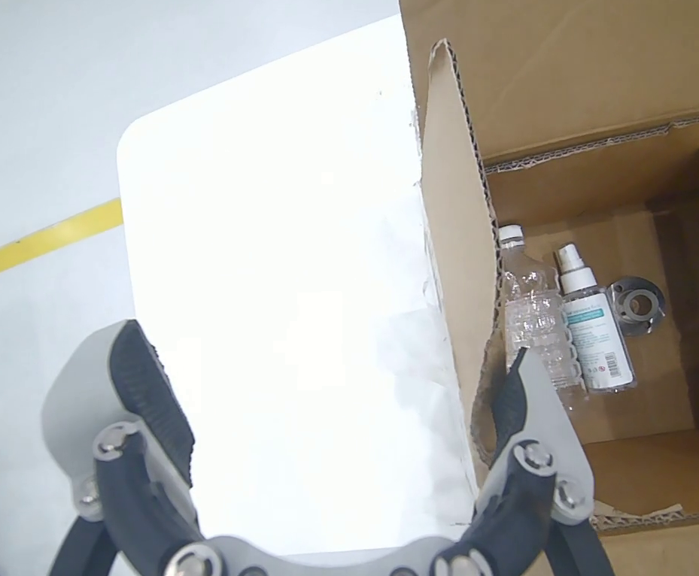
**Question:** What's nearer the camera in this picture, pixel (314, 310) or pixel (34, 192)?
**Answer:** Pixel (314, 310)

**Question:** Let me know whether pixel (588, 550) is farther from the camera than 0.04 m. Return a boolean.
**Answer:** True

**Question:** distance from camera to pixel (96, 7)?
**Answer:** 1.407 m

**Question:** Could you estimate how far pixel (633, 196) is from the camera?
**Answer:** 0.339 m

